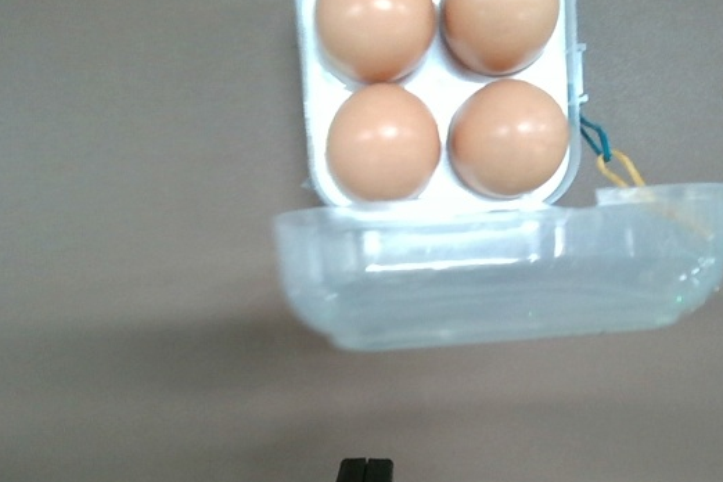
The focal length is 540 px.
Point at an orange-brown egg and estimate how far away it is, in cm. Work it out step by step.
Position in the image: (376, 15)
Edge pixels: (315, 18), (435, 18)
Size in the image = 435 - 315 = 120 px
Real size ≈ 4.0 cm
Depth = focal length · real size / size in the image = 540 · 4.0 / 120 = 18.0 cm
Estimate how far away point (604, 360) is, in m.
0.25
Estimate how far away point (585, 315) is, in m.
0.24
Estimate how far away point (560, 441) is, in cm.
25.1
